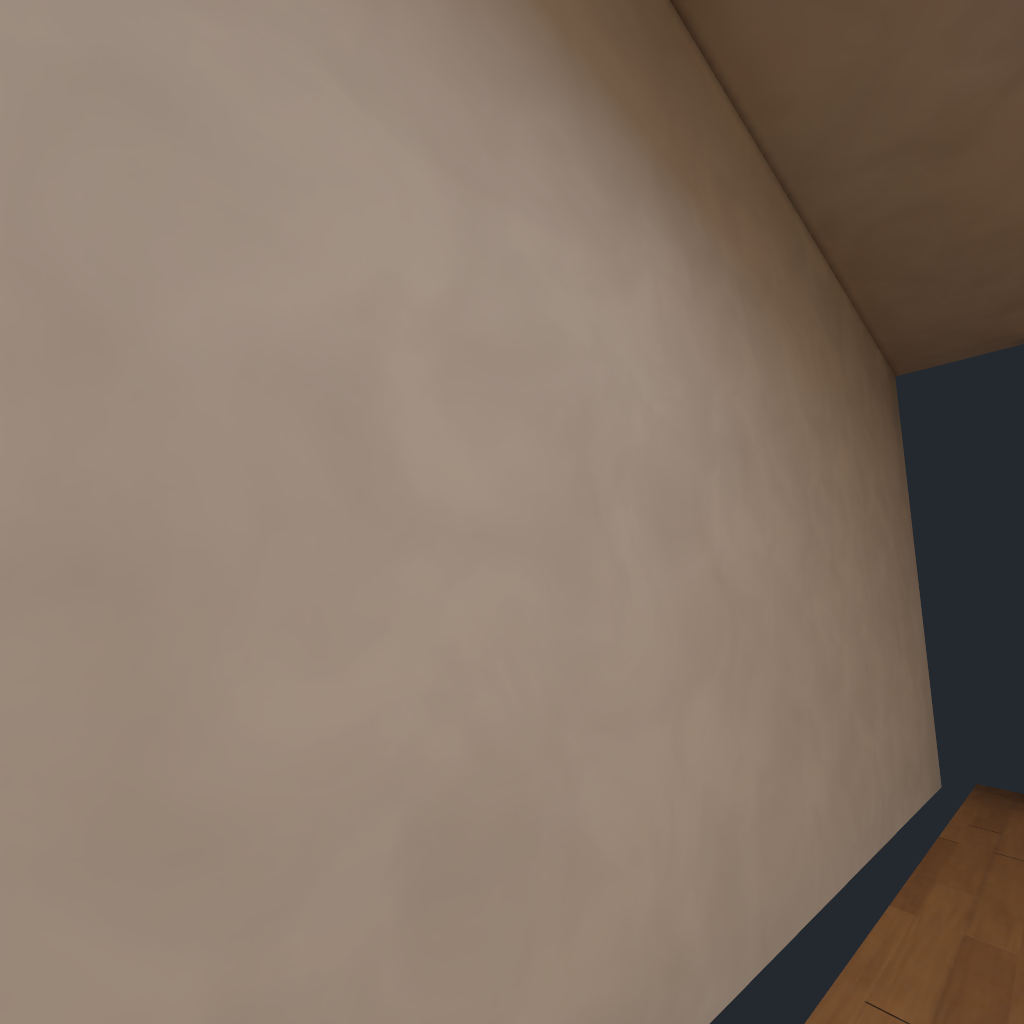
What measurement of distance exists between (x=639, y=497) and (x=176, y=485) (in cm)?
101.4

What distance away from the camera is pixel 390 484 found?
795 mm

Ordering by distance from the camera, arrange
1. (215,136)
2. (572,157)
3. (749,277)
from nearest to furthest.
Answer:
(215,136) < (572,157) < (749,277)

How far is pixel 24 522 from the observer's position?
1.654ft

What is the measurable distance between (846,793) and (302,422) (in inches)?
102.99

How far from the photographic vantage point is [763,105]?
7.056 feet

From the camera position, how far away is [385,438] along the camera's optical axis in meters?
0.80

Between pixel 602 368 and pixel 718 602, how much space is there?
0.81 metres

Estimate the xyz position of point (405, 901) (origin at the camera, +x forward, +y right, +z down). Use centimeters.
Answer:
(73.1, -15.8, 58.0)

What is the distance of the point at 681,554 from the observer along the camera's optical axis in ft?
4.60

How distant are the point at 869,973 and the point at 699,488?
4.991ft

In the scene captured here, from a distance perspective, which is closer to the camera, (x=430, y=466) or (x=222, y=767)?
(x=222, y=767)

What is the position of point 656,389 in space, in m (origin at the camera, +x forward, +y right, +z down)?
(1.415, 0.416, -0.353)

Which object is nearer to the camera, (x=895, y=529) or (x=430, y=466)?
(x=430, y=466)

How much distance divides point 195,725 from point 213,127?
0.79 metres

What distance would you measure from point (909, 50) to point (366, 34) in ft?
7.55

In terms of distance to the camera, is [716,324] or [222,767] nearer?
[222,767]

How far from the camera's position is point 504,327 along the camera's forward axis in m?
1.02

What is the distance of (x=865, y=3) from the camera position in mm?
1786

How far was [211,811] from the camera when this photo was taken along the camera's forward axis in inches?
22.94

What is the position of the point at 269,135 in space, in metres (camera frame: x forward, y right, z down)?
(0.727, -0.359, -0.557)

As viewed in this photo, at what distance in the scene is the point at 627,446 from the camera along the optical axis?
127.8 cm

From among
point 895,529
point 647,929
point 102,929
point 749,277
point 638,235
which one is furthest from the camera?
point 895,529
